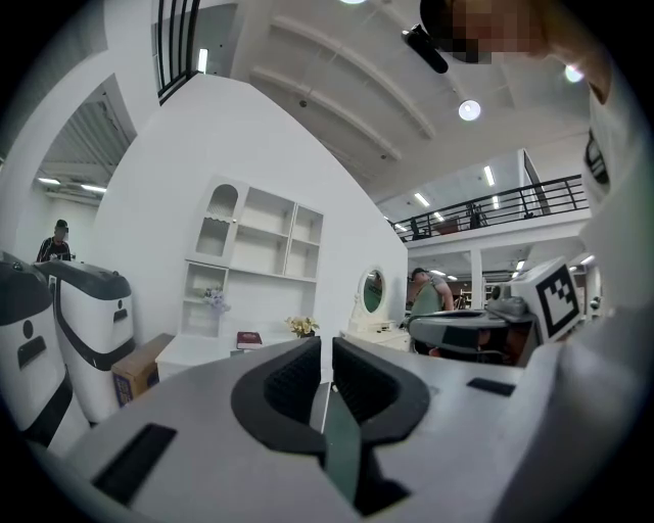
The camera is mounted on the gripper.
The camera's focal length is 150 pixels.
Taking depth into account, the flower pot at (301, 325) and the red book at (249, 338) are 15.0 inches apart.
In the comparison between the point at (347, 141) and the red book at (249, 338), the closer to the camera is the red book at (249, 338).
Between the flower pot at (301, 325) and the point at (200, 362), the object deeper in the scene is the flower pot at (301, 325).
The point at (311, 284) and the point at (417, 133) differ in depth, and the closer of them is the point at (311, 284).
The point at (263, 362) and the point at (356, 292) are 74.0 inches apart.
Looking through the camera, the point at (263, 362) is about 2.6 inches away.
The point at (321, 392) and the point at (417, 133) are 278.6 inches apart.
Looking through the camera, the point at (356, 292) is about 73.7 inches away.
